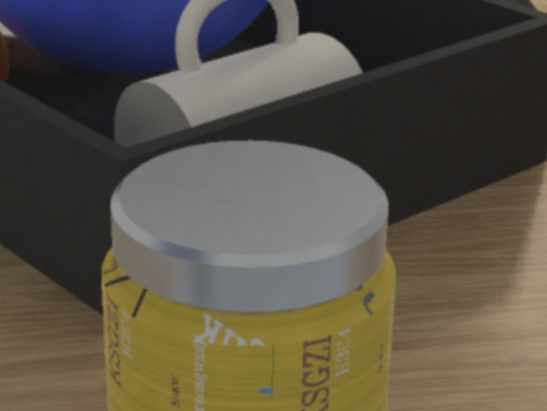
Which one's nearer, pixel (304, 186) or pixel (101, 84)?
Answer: pixel (304, 186)
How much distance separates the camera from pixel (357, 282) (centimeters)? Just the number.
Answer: 31.1
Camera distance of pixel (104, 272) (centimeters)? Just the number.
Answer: 32.9
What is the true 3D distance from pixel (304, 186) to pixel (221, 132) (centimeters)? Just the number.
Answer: 22.1
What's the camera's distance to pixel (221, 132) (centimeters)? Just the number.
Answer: 54.6
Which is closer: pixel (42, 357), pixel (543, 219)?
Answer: pixel (42, 357)
